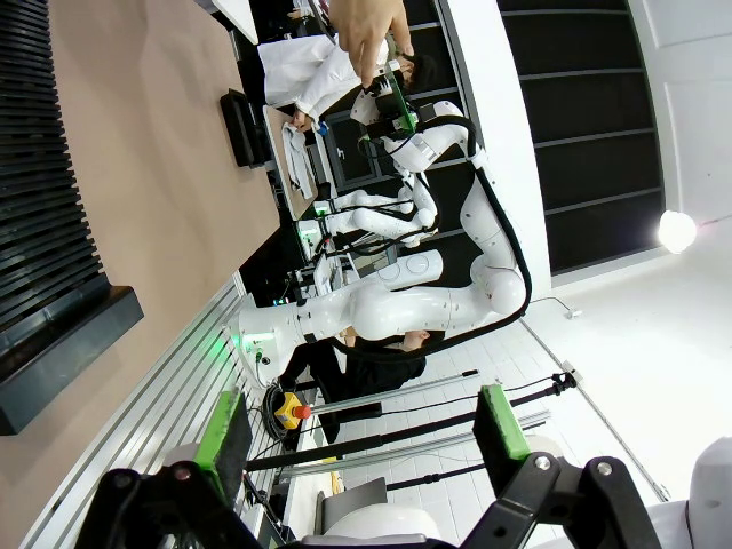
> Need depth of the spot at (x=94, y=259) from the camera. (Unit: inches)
Roughly 11.6 inches
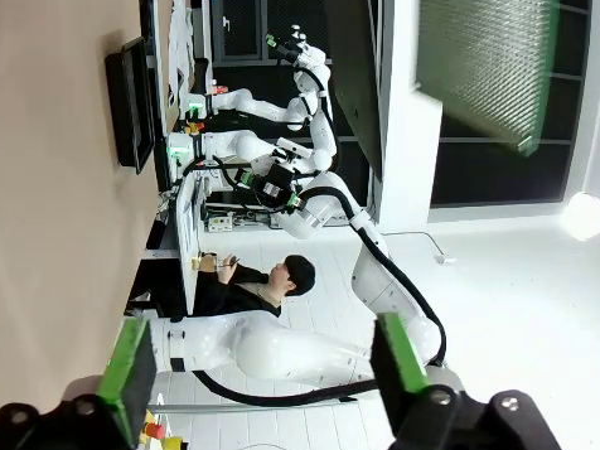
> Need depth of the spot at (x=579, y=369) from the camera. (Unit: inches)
Roughly 134.5 inches
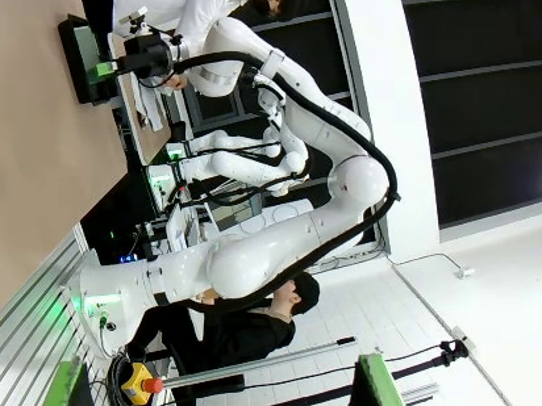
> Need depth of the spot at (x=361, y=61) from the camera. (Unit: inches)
Roughly 186.3 inches
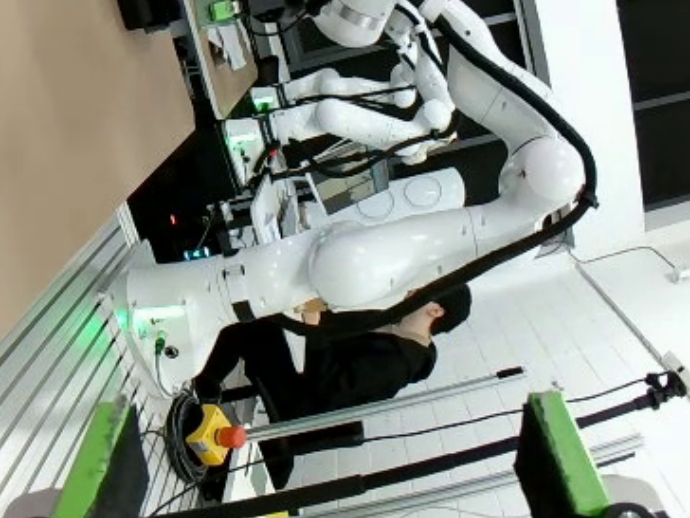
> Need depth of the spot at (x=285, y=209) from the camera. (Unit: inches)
Roughly 105.1 inches
